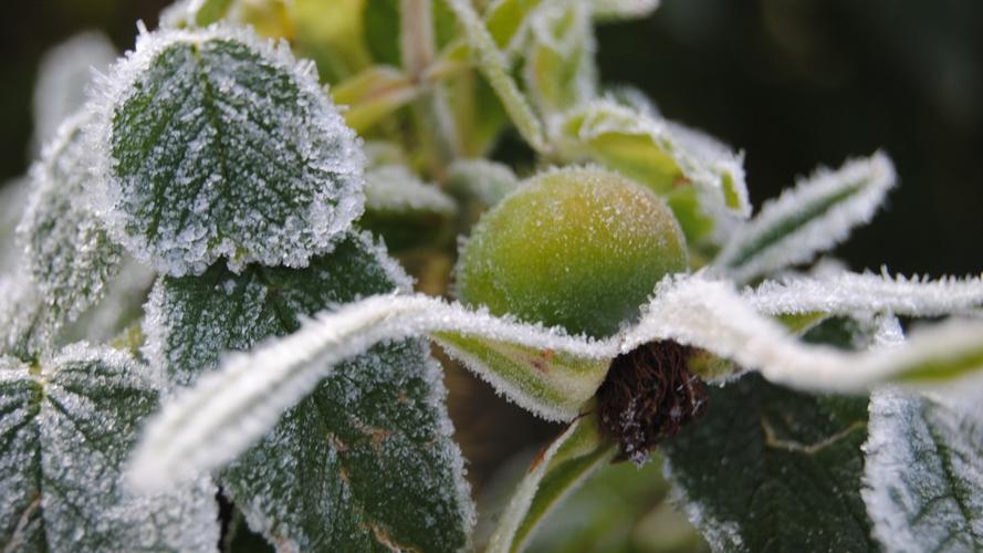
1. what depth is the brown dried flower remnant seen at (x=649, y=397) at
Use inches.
About 5.6 in.
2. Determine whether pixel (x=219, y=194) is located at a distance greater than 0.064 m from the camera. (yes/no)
yes
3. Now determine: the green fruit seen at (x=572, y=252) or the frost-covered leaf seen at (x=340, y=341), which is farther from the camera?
The green fruit is farther.
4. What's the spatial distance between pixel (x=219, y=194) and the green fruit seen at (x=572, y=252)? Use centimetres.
Best guess: 3.1 cm.
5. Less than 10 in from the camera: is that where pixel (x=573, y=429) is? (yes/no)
yes
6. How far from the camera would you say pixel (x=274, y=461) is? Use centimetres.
About 13.4 cm.
